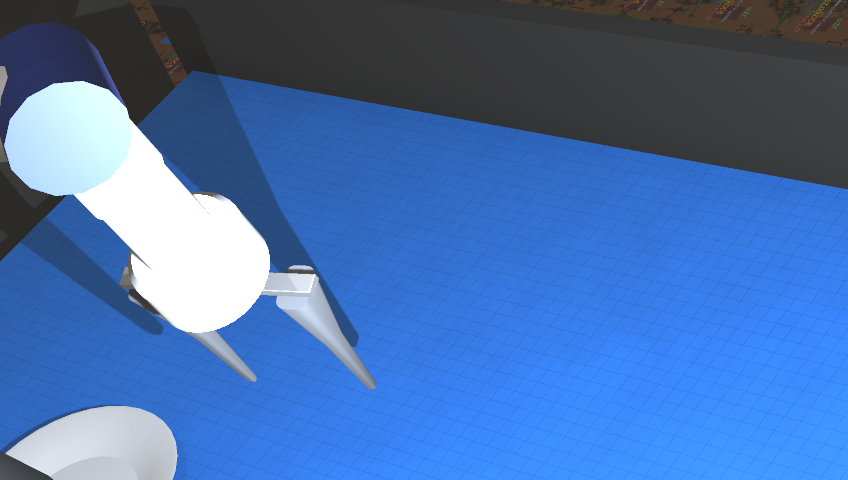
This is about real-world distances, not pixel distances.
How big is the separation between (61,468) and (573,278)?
1.414 ft

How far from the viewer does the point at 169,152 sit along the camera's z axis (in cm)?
210.3

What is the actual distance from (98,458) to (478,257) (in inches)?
13.39

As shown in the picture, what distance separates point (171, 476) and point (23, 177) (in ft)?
2.256

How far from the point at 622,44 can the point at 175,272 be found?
2.217 ft

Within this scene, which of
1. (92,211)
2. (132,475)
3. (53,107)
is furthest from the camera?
(132,475)

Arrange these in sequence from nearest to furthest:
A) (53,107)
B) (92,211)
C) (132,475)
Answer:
(53,107)
(92,211)
(132,475)

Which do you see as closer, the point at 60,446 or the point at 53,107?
the point at 53,107

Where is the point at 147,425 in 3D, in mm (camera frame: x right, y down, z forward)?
(-216, 145, 1780)

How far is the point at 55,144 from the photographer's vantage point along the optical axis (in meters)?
1.059

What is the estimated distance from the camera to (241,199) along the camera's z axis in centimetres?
200.3

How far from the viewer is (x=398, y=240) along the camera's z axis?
6.155ft

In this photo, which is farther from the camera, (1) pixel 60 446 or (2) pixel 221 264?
(1) pixel 60 446

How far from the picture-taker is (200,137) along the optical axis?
6.903ft

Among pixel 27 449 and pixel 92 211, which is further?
pixel 27 449

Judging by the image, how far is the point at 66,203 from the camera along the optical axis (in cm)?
210.0

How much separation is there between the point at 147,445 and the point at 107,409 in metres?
0.060

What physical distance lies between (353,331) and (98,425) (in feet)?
0.707

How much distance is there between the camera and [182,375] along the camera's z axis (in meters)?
1.842

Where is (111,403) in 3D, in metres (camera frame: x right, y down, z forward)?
(-0.254, 0.133, 1.847)

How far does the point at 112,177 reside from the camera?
110.3 centimetres

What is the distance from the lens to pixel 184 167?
207.5cm

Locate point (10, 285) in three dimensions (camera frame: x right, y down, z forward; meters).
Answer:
(-0.369, 0.041, 2.030)
